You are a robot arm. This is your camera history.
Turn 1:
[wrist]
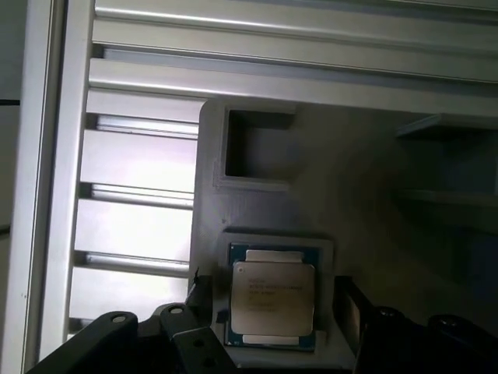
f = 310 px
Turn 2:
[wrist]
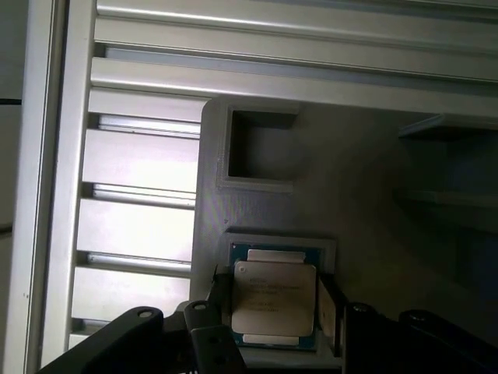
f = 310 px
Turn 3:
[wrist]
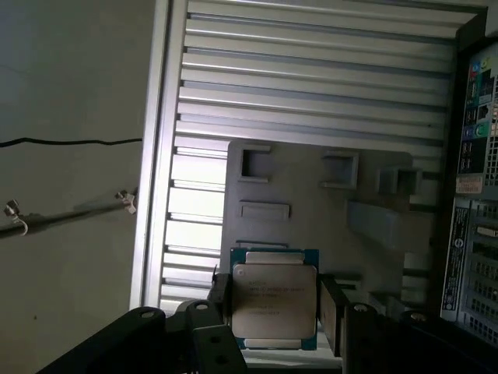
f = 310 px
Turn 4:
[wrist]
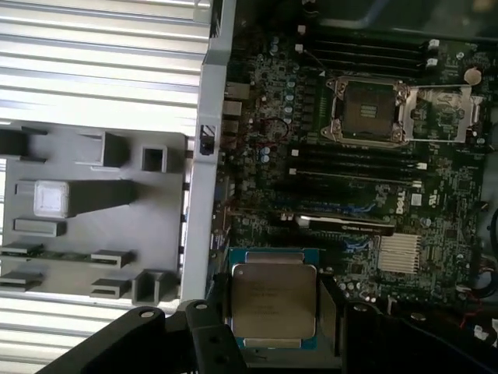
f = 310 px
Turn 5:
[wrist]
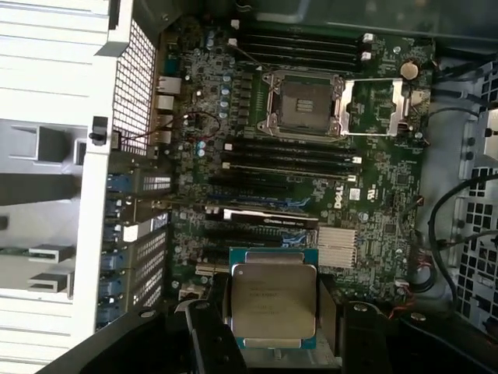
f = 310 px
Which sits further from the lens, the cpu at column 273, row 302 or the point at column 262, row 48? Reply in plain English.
Depth comparison of the point at column 262, row 48 and the cpu at column 273, row 302: the farther is the point at column 262, row 48.

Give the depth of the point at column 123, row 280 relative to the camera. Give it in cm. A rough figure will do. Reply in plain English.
Seen from the camera, the point at column 123, row 280 lies at a depth of 25 cm.

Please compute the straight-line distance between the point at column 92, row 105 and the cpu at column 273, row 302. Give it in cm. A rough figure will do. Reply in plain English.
The point at column 92, row 105 and the cpu at column 273, row 302 are 17 cm apart.

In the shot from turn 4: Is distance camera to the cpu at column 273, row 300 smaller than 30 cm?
Yes

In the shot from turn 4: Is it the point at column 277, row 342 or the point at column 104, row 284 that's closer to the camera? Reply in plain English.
Between the point at column 104, row 284 and the point at column 277, row 342, the nearer to the camera turns out to be the point at column 277, row 342.

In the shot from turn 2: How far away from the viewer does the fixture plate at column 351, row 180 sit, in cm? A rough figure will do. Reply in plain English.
The z-distance from the camera to the fixture plate at column 351, row 180 is 17 cm.

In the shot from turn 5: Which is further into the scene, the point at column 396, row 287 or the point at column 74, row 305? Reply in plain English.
Looking at the point at column 396, row 287 and the point at column 74, row 305, the one further back is the point at column 396, row 287.

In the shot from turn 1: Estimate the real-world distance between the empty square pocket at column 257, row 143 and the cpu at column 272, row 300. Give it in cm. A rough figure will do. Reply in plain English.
The cpu at column 272, row 300 lies at a distance from the empty square pocket at column 257, row 143 of about 8 cm.

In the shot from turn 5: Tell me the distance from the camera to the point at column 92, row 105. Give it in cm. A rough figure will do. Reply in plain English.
The point at column 92, row 105 has a depth from the camera of 20 cm.

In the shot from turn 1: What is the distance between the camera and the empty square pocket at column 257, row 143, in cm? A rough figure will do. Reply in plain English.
The depth of the empty square pocket at column 257, row 143 is 17 cm.

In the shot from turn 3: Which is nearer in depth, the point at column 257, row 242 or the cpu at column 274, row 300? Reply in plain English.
Comparing how far the point at column 257, row 242 and the cpu at column 274, row 300 are from the camera, the nearer is the cpu at column 274, row 300.

